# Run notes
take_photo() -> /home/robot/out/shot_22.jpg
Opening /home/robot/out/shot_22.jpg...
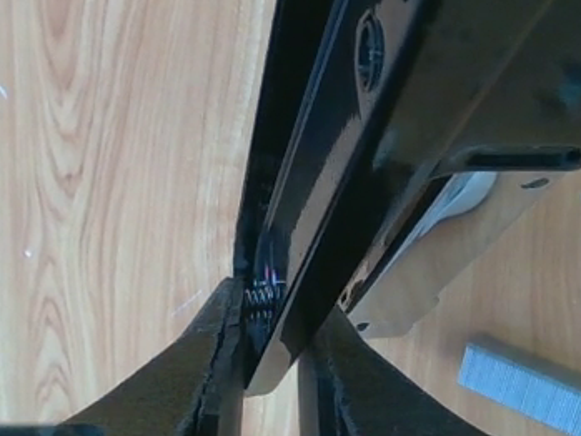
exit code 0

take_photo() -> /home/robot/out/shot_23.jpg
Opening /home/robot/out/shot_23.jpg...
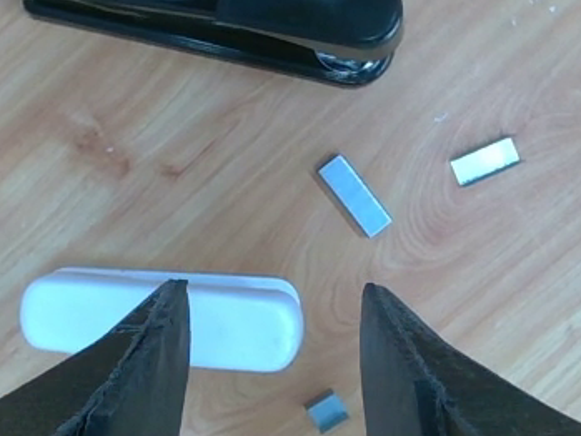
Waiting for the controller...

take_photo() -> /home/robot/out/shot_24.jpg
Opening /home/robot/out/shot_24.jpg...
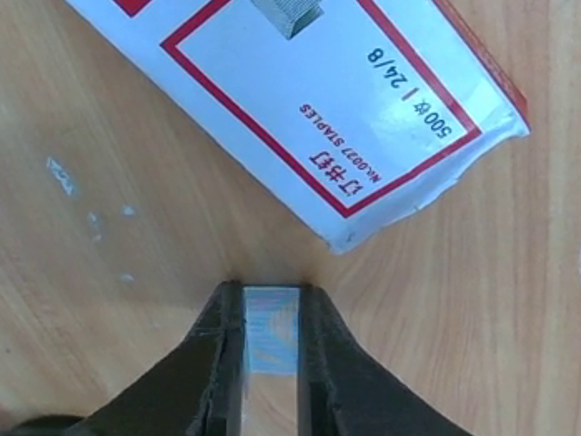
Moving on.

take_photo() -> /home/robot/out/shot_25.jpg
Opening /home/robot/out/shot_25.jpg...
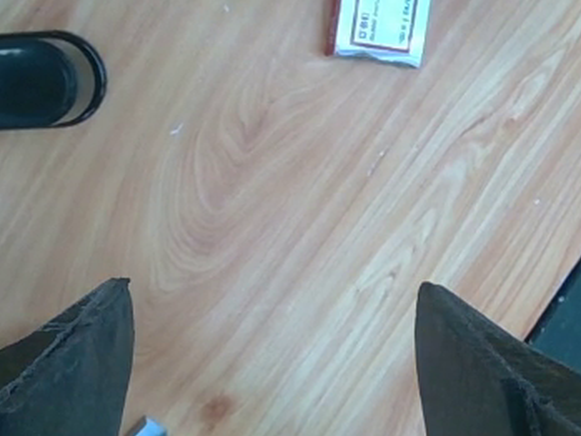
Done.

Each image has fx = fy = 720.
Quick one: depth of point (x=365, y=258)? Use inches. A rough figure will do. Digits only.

13

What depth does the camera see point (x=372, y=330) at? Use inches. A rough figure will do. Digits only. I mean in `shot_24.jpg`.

6

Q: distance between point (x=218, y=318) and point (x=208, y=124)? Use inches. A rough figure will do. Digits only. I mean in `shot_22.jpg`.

4

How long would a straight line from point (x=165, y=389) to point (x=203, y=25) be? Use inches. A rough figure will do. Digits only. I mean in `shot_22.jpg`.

6

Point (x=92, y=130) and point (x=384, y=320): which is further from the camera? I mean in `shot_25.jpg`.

point (x=384, y=320)

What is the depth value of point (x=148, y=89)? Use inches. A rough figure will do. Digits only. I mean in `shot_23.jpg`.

12

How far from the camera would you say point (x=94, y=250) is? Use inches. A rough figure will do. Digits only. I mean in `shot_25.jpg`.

12

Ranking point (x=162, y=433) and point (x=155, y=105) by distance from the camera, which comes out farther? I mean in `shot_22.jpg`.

point (x=155, y=105)

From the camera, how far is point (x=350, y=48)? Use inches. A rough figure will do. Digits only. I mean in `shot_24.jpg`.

4

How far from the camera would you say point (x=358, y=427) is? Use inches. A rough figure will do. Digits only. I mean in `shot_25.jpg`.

14

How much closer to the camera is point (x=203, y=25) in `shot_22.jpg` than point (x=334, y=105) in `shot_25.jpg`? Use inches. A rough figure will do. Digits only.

4

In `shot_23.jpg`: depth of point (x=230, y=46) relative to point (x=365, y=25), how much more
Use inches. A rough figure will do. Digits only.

2

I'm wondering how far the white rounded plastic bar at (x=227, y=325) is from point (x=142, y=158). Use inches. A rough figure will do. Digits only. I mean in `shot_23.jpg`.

3

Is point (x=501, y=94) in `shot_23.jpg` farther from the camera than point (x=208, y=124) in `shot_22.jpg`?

yes

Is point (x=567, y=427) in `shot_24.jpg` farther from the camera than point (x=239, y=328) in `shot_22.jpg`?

yes

